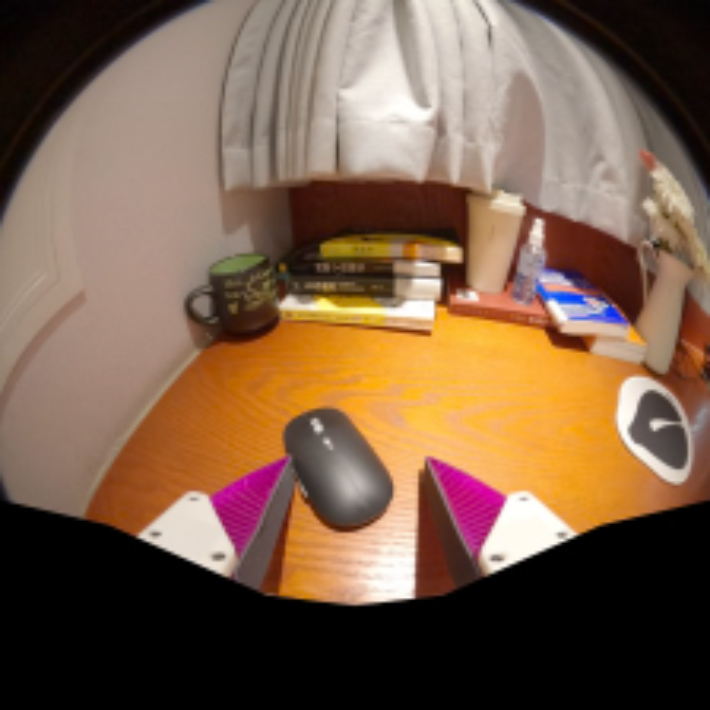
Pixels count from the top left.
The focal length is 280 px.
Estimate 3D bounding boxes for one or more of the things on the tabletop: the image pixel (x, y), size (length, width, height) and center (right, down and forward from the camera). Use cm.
black computer mouse: [343, 480], [9.3, 5.5, 3.2], [-1.4, 8.3, 18.8] cm

